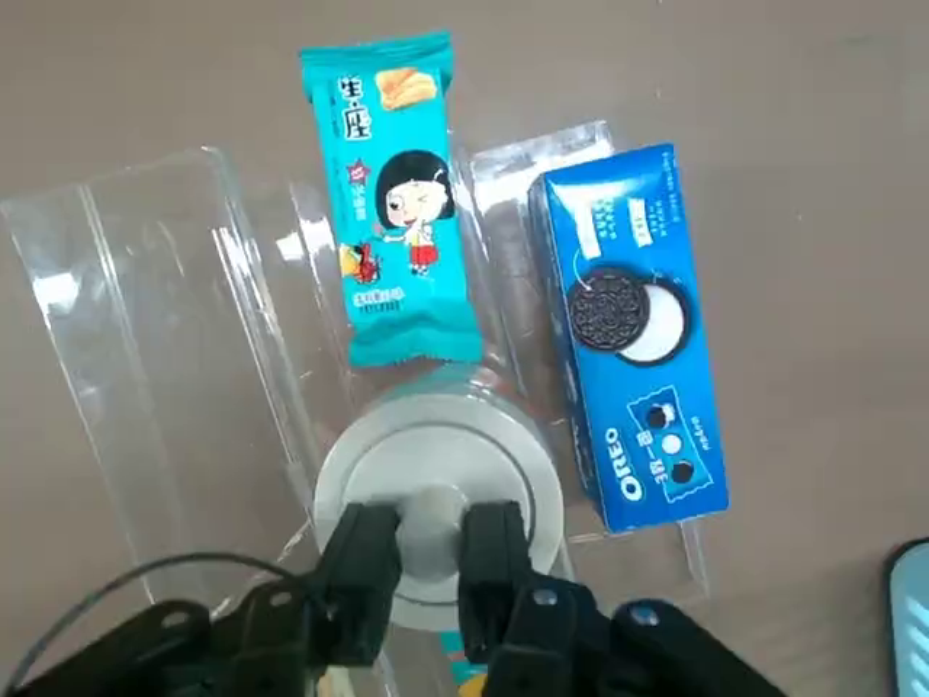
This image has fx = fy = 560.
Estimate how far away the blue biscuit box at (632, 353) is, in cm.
26.2
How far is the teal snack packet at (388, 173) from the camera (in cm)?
21.0
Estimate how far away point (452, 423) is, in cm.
16.5
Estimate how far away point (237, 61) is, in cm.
31.5
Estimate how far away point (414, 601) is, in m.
0.164
